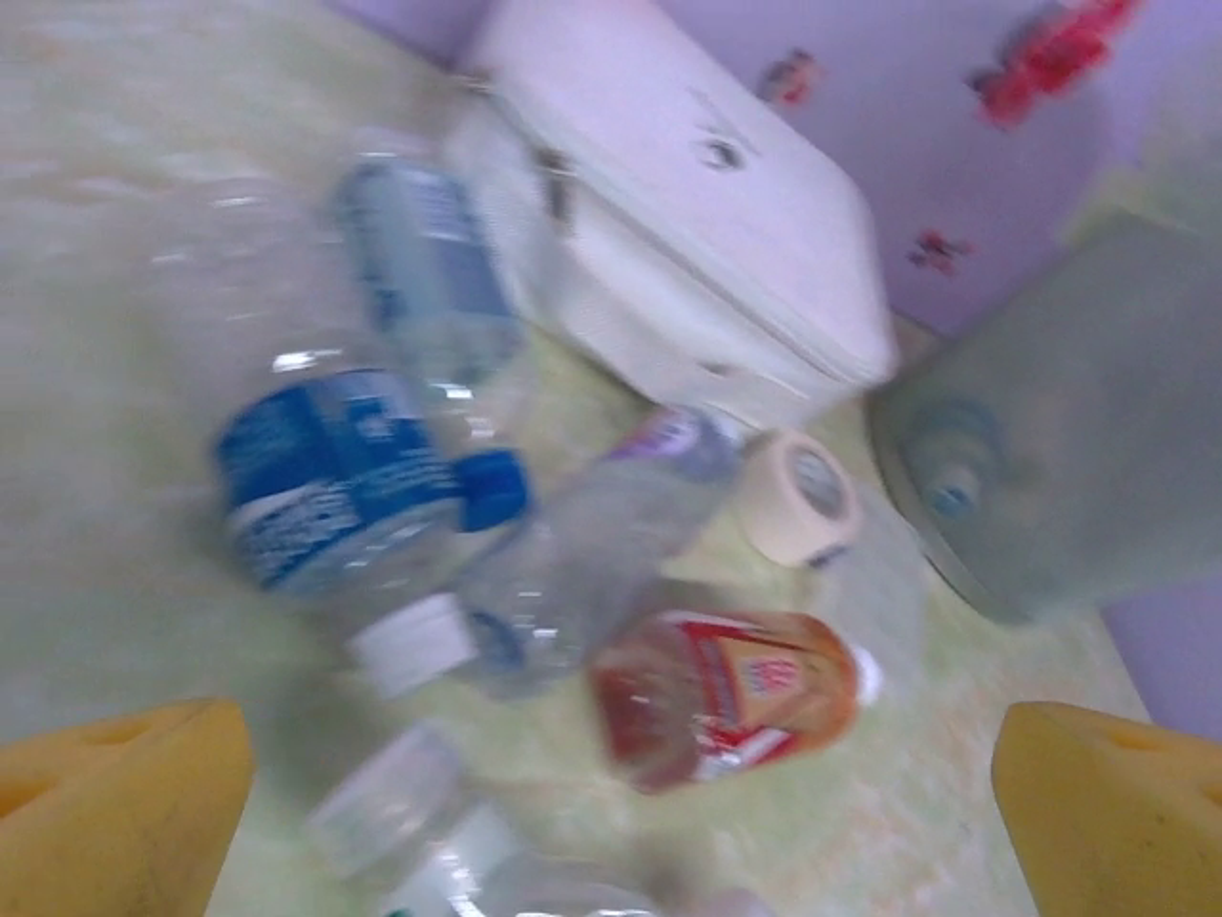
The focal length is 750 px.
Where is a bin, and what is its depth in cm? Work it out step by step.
Position in the image: (1070, 440)
Edge pixels: (1004, 307), (1198, 570)
Size in the image = sqrt((1198 - 1004)^2 + (570 - 307)^2) = 327 px
Actual size: about 19.6 cm
Distance = focal length * actual size / size in the image = 750 * 19.6 / 327 = 45.0 cm
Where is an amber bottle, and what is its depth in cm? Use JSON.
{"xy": [736, 698], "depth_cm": 25.4}
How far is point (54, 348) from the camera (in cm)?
23.2
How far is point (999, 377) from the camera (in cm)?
47.2
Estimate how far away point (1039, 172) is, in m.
0.644
